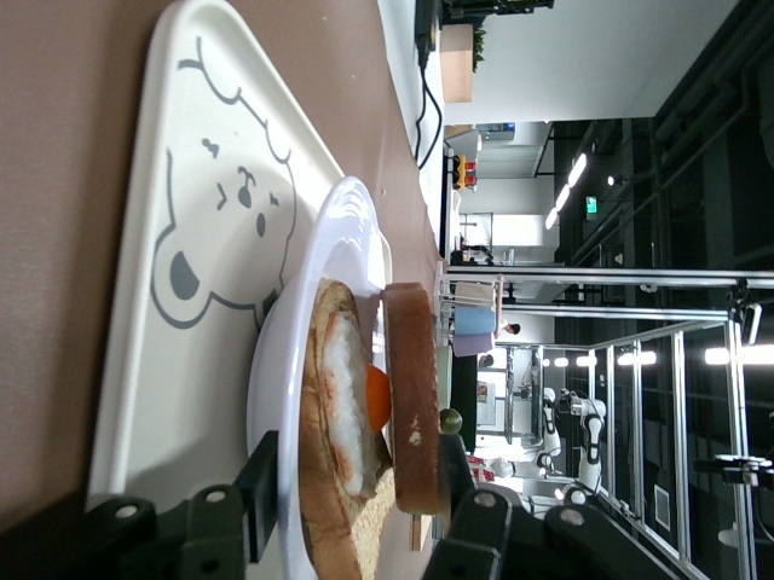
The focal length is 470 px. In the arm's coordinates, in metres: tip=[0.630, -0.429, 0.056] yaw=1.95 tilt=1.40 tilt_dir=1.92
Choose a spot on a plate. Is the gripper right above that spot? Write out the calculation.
Plate: at (345, 253)
Going straight down, the gripper lands at: (306, 468)
Error right in the picture ~ 0.076 m
Error up in the picture ~ 0.074 m
Picture right, in the arm's axes = (cos(yaw), sin(yaw)) = (cos(1.95), sin(1.95)) = (-0.370, 0.929)
Picture up, in the arm's axes = (-sin(yaw), cos(yaw)) = (-0.929, -0.370)
Move = error right * picture right + error up * picture up = 0.076 * (-0.370, 0.929) + 0.074 * (-0.929, -0.370) = (-0.097, 0.043) m
Goal = tip + move = (0.630, -0.429) + (-0.097, 0.043) = (0.533, -0.386) m
Distance to move = sqrt((-0.097)**2 + 0.043**2) = 0.106 m
Lined up (within 0.02 m)? 0.106 >= 0.02, so no
